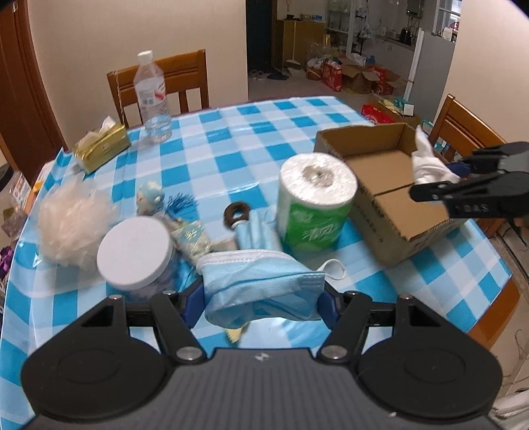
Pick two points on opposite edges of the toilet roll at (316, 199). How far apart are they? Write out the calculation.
Physical size: about 13.4 cm
Edges: (312, 250), (320, 153)
Size in the image = sqrt((320 - 312)^2 + (250 - 153)^2) = 97 px
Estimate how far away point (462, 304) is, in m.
0.272
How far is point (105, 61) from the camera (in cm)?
133.1
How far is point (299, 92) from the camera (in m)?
2.703
